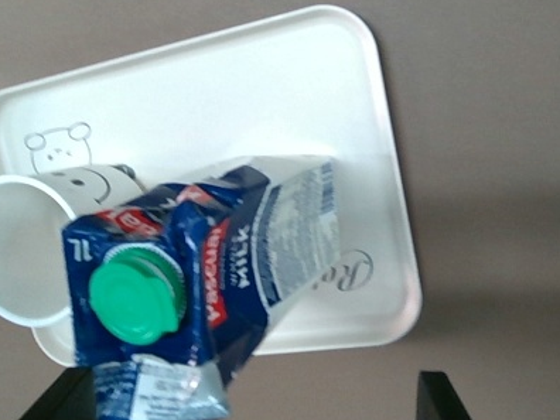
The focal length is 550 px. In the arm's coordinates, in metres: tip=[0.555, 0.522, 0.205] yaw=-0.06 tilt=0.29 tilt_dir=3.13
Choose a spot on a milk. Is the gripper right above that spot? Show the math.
Milk: at (194, 290)
Where the gripper would land: (367, 236)
Offset right in the picture ~ -0.029 m
Offset up in the picture ~ 0.021 m (measured parallel to the ground, though from here the point appears below the landing spot)
Picture right, in the arm's axes = (cos(yaw), sin(yaw)) = (cos(-0.06), sin(-0.06)) = (0.998, -0.060)
Picture up, in the arm's axes = (-sin(yaw), cos(yaw)) = (0.060, 0.998)
Move = offset right * picture right + offset up * picture up = -0.029 * (0.998, -0.060) + 0.021 * (0.060, 0.998) = (-0.028, 0.023) m
Goal = tip + move = (0.555, 0.522) + (-0.028, 0.023) = (0.527, 0.545) m
Length of the move = sqrt((-0.028)**2 + 0.023**2) = 0.036 m
Lined up (within 0.02 m)? 0.036 >= 0.02, so no
